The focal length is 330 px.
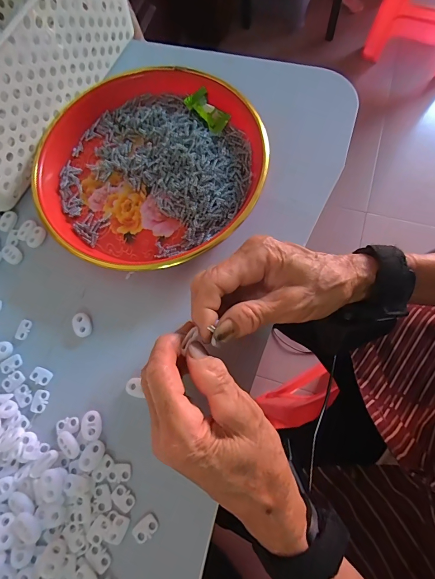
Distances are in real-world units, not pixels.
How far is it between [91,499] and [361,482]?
0.271 meters

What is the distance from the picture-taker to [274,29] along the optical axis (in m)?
1.328

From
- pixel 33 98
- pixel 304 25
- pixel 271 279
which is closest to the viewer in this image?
pixel 271 279

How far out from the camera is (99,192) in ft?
1.084

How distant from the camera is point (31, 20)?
0.883 ft

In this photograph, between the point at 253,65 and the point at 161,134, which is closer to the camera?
the point at 161,134

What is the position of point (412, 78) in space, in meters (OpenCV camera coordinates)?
(0.735, -0.795, 1.249)

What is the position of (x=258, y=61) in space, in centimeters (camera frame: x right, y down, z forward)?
(4.6, -25.4, 36.9)

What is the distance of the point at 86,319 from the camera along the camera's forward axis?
11.50 inches

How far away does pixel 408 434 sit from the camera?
346 millimetres

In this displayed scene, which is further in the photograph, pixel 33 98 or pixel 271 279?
pixel 33 98

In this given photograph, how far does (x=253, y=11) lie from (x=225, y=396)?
1.563 metres

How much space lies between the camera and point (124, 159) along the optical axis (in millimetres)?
334

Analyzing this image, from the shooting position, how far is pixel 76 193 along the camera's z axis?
331 mm

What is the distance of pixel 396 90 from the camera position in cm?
127.0

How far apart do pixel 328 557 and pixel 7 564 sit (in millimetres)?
217

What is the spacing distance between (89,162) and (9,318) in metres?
0.171

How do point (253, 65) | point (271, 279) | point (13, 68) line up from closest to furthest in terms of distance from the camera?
1. point (271, 279)
2. point (13, 68)
3. point (253, 65)

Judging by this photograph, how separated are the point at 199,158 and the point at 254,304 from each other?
173 millimetres

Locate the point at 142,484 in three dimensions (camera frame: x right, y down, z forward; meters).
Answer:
(-0.057, 0.147, 0.249)

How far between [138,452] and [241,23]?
159.0 centimetres

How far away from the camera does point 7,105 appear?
11.10 inches

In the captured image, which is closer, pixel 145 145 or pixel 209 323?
pixel 209 323
